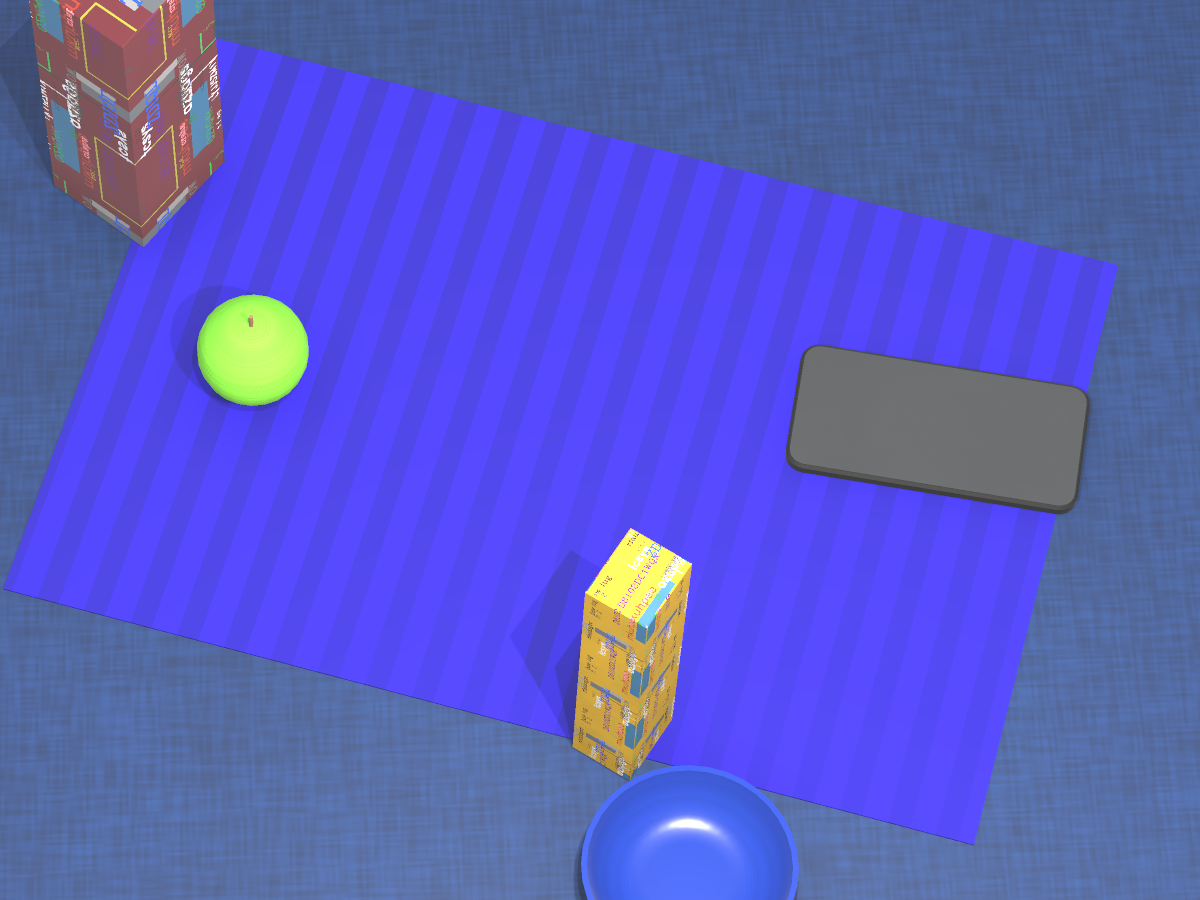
1. From the camera, how far is the phone at 938,429?
[A] 4.5 metres [B] 2.5 metres
B
2. Could you tell me how far apart the box at 630,653 and the point at 303,492 really are?
[A] 0.6 metres [B] 0.3 metres [C] 0.4 metres
B
3. From where this photo was taken, how far away is the box at 630,653?
[A] 7.4 metres [B] 1.2 metres [C] 2.2 metres [D] 4.1 metres
C
4. What distance separates the point at 1057,489 from the camera?
[A] 1.2 metres [B] 2.4 metres
B
